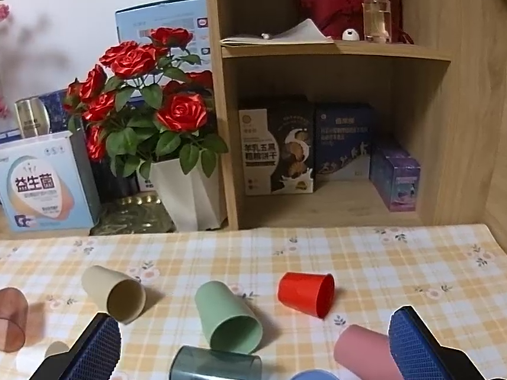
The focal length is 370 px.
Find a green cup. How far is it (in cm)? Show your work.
Position in the image: (222, 318)
Edges: (203, 330), (249, 307)
Apparent size = sqrt((249 - 203)^2 + (330 - 307)^2) = 51 px
Real size ≈ 6.4 cm
Depth = focal length * real size / apparent size = 370 * 6.4 / 51 = 46.4 cm
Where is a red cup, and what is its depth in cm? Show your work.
Position in the image: (308, 293)
Edges: (305, 312), (307, 273)
Apparent size = sqrt((307 - 305)^2 + (312 - 273)^2) = 39 px
Real size ≈ 5.4 cm
Depth = focal length * real size / apparent size = 370 * 5.4 / 39 = 51.2 cm
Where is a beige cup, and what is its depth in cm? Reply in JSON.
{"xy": [117, 293], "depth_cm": 53.1}
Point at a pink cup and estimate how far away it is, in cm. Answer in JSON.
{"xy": [361, 350], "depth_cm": 38.7}
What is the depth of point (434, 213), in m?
0.693
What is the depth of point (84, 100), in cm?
58.8
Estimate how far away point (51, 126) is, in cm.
82.1
